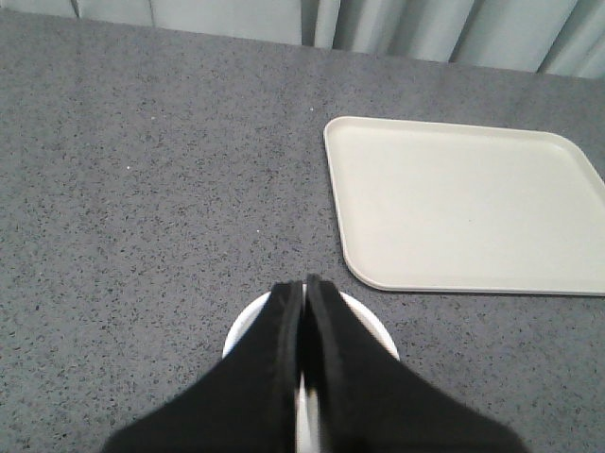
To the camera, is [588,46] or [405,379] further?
[588,46]

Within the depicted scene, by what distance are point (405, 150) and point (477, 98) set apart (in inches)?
6.72

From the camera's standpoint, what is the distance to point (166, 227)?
1.266ft

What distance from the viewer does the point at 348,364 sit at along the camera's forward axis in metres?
0.079

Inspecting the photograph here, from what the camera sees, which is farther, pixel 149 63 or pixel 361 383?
pixel 149 63

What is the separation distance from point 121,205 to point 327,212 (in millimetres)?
179

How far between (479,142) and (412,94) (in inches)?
4.12

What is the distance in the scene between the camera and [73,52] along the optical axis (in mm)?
522

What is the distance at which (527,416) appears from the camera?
330 millimetres

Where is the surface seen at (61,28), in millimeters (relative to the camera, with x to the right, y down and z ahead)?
(-283, -208, 548)

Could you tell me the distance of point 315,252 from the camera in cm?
39.4

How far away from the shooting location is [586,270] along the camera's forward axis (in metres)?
0.429

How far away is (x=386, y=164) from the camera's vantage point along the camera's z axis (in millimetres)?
481

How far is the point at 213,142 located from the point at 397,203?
0.192 m

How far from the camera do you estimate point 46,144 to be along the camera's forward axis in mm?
424

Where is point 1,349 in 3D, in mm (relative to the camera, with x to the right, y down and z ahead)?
(-195, 93, 302)

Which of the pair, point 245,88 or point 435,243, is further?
point 245,88
